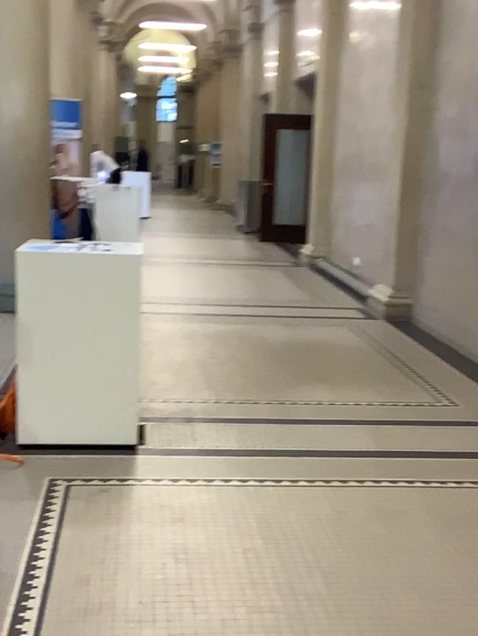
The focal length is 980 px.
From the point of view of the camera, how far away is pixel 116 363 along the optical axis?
485cm

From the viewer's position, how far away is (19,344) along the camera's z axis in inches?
190

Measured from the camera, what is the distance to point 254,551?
3.74 m

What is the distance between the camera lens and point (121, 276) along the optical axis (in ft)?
15.6

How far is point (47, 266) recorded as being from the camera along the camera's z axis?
4717 mm

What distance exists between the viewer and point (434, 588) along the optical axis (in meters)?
3.47

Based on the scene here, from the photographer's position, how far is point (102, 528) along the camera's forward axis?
12.8ft

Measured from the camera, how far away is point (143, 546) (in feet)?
12.3

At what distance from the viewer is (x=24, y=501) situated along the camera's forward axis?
4150 millimetres
